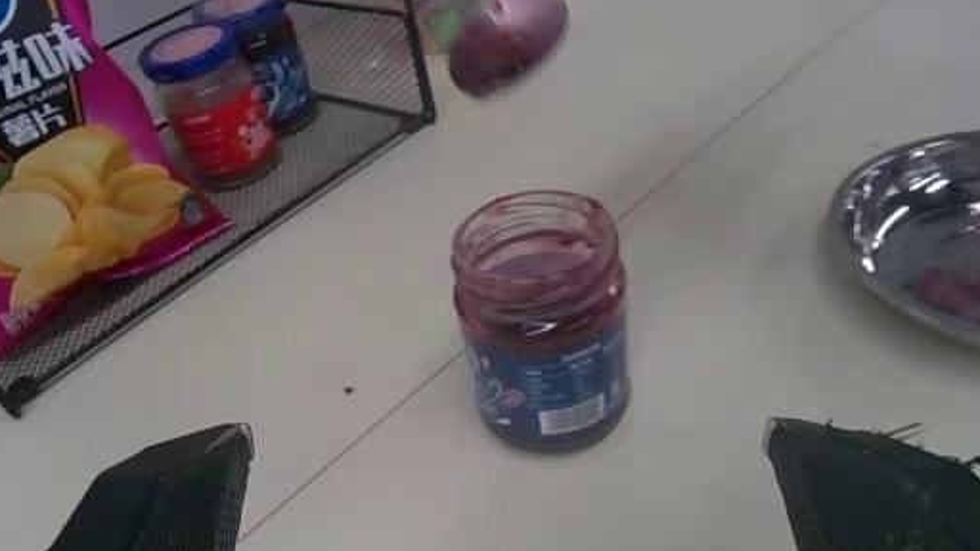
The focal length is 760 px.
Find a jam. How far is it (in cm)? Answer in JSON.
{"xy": [540, 282], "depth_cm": 22.8}
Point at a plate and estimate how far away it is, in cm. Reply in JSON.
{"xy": [944, 222], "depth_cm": 31.3}
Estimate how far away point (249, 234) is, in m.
0.419
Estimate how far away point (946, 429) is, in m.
0.254
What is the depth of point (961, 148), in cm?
31.6
